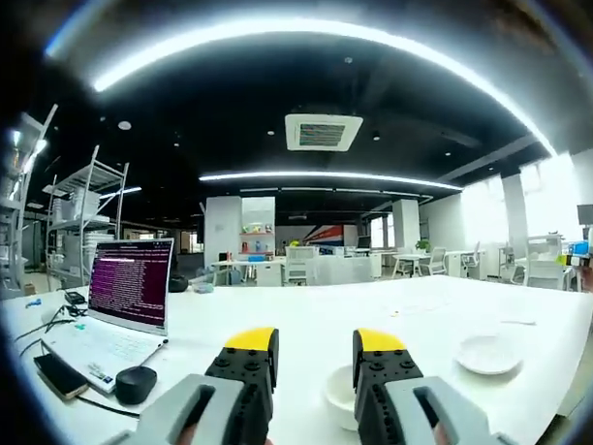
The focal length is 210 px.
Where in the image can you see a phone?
(60, 375)

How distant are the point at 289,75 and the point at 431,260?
3.812 meters

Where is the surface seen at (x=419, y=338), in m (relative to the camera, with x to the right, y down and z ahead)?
(0.281, 0.266, 0.355)

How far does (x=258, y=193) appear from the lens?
534.7 centimetres

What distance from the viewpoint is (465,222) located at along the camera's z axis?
4.414 meters

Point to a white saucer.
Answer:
[487, 354]

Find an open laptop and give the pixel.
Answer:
(120, 306)

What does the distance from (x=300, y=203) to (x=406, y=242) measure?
10.676ft

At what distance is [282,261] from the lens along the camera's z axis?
3467 millimetres

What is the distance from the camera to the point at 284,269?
10.901 ft

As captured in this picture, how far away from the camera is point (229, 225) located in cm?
533.6

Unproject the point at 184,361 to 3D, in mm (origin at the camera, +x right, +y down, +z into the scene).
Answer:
(-231, 268, 294)

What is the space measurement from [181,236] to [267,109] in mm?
4381

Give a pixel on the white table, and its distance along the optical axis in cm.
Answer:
[304, 321], 57.0 cm

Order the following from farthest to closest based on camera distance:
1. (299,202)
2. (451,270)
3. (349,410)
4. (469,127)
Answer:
1. (299,202)
2. (451,270)
3. (469,127)
4. (349,410)

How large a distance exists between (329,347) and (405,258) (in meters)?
4.177

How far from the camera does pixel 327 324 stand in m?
0.531

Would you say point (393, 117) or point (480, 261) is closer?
point (393, 117)

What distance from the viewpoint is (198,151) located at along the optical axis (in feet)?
10.014

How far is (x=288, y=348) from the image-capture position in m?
0.390

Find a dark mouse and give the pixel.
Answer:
(136, 383)

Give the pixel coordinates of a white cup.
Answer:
(340, 397)

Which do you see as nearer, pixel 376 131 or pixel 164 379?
pixel 164 379
